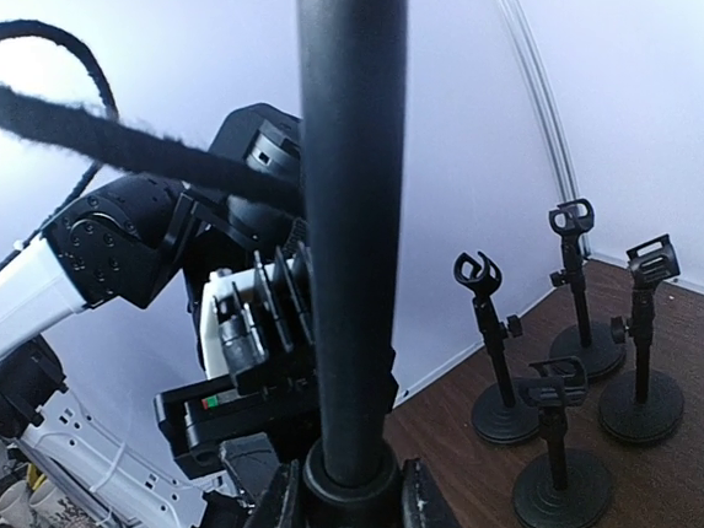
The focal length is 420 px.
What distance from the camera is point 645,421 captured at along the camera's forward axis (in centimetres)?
37.3

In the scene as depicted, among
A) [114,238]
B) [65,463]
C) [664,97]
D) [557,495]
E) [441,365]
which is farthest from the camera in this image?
[441,365]

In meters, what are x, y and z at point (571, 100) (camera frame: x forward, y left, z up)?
(0.599, -0.371, 0.275)

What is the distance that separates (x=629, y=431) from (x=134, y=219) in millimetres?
512

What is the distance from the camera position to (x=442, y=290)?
2.203 feet

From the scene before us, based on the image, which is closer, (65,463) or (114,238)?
(114,238)

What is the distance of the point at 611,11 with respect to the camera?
0.434 m

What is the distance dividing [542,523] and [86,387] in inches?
24.43

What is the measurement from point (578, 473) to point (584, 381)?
0.179 meters

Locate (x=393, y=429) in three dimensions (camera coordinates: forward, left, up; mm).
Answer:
(577, -61, -242)

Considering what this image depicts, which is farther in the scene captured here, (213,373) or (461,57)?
(461,57)

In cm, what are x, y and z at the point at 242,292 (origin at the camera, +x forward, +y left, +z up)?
(8.9, 2.4, -0.6)

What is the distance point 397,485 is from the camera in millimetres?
73

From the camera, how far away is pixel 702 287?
0.503 metres

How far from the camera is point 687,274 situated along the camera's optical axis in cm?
53.9

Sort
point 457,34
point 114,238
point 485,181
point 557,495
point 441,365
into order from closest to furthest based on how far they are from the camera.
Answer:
1. point 114,238
2. point 557,495
3. point 457,34
4. point 485,181
5. point 441,365

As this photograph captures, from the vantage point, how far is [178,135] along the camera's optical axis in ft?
1.567

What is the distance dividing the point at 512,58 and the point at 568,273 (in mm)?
389

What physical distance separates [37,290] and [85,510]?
546mm

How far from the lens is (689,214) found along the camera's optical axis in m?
0.491

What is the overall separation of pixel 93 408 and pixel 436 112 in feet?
2.265

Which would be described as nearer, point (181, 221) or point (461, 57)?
point (181, 221)

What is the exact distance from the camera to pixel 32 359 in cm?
30.4
